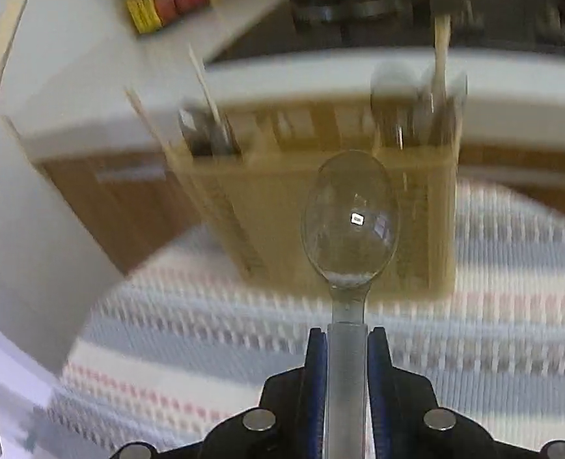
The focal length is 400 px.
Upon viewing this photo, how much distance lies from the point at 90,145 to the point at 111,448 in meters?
0.383

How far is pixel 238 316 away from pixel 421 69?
0.904ft

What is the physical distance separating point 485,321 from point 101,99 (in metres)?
0.549

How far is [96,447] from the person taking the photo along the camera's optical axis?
11.45 inches

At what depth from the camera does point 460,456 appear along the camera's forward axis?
0.059 meters

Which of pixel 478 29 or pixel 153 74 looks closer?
pixel 478 29

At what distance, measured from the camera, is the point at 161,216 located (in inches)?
23.34

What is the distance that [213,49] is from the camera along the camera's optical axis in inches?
20.48

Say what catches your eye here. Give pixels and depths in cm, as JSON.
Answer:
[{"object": "metal spoon", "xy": [347, 228], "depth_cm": 12.6}]

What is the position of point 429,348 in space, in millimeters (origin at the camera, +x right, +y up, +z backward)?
(106, -87, -268)

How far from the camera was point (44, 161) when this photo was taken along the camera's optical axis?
57.3 centimetres

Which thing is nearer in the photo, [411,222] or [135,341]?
[411,222]

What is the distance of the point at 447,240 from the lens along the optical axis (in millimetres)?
243

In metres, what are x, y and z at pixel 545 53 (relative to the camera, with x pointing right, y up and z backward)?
(0.258, 0.186, -0.313)

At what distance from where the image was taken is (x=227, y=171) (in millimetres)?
244

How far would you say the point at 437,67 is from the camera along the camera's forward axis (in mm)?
215

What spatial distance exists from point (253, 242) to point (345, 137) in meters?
0.103

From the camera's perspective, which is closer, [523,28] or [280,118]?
[280,118]
